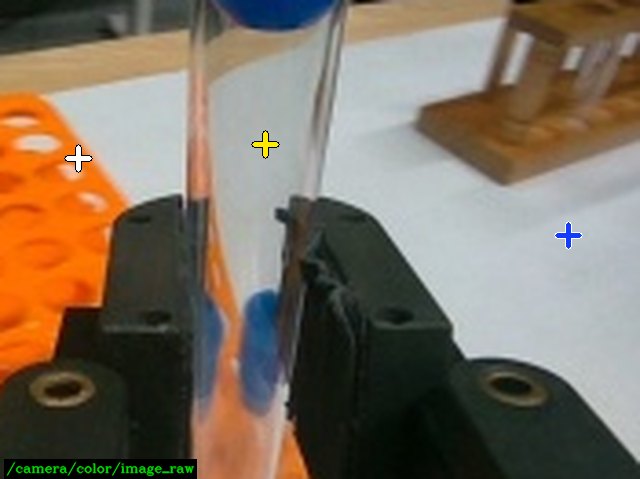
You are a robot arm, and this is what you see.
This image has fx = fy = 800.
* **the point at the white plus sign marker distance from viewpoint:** 299 millimeters
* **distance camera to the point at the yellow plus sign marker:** 68 millimeters
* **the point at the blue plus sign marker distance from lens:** 418 millimeters
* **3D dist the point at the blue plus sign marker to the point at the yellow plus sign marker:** 371 millimeters
